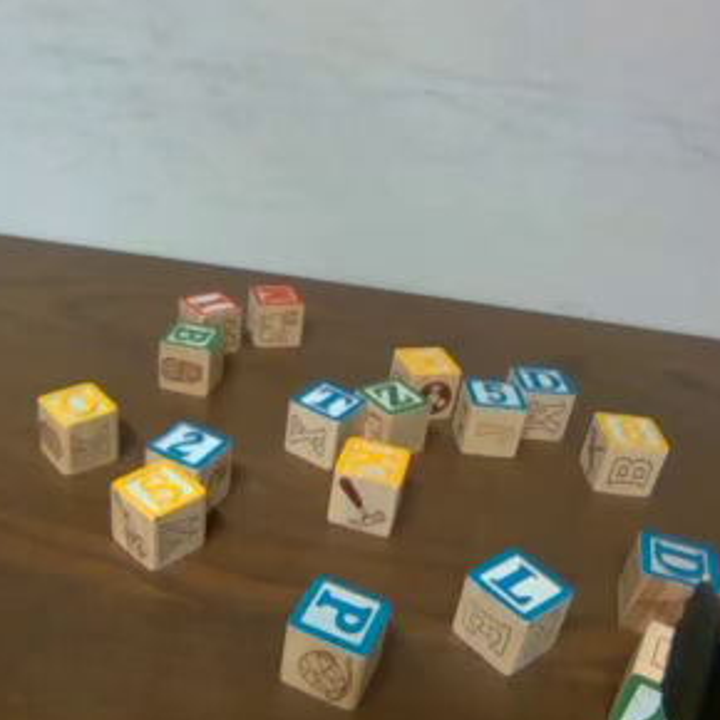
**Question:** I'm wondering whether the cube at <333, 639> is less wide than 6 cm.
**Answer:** Yes.

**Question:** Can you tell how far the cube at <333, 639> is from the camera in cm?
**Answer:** 27.9 cm.

